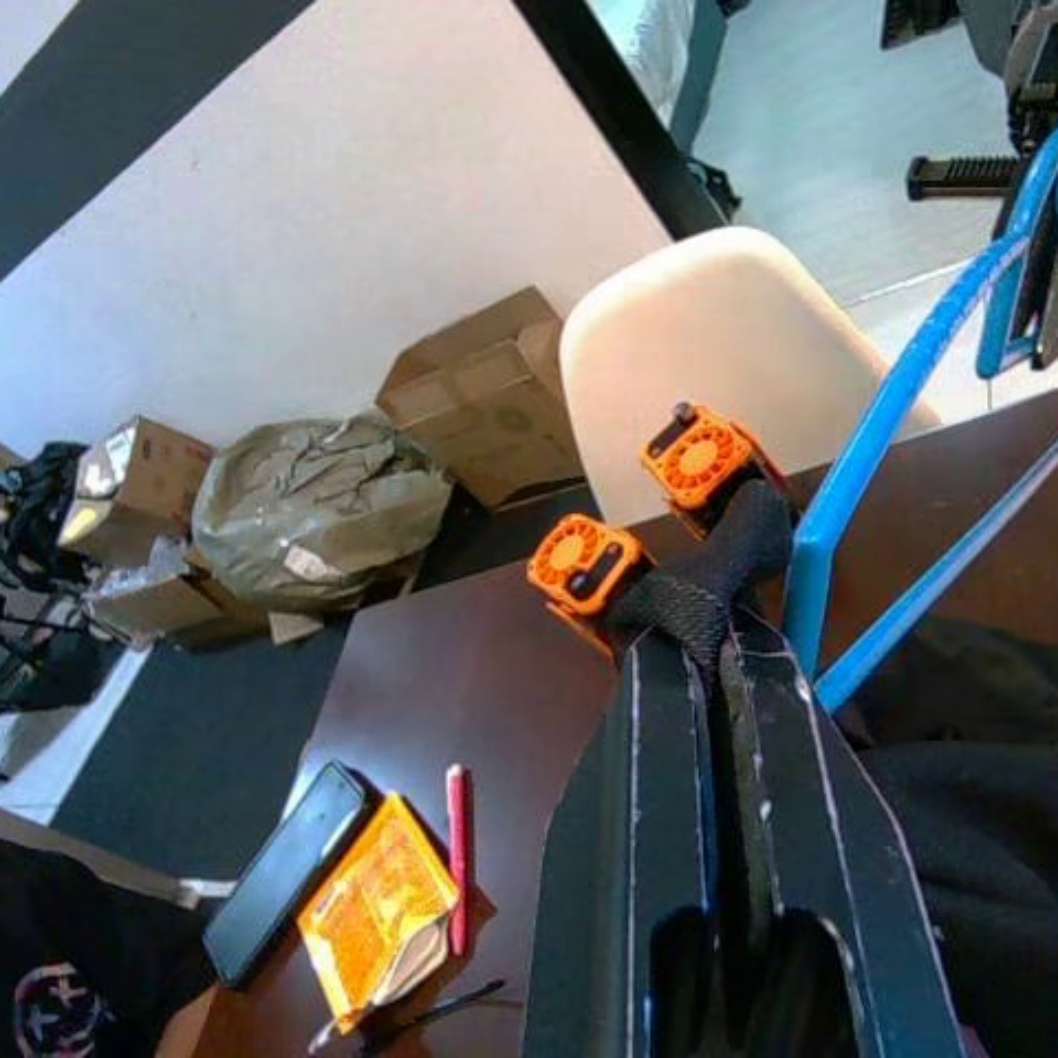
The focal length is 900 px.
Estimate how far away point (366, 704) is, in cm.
80.4
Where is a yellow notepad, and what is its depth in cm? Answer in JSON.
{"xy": [371, 924], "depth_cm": 62.2}
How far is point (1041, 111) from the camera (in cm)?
26.5
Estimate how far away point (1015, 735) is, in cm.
37.4
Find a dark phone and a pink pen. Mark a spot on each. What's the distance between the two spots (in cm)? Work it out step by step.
Dark phone: pixel (327, 816), depth ≈ 72.3 cm
Pink pen: pixel (459, 783), depth ≈ 66.3 cm
Gap across the image ≈ 12.7 cm
Depth gap = 72.3 − 66.3 = 6.0 cm
Straight-line distance = √(gap across the image² + depth gap²) = √(12.7² + 6.0²) = 14.0 cm
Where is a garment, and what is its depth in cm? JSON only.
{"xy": [42, 959], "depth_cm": 75.4}
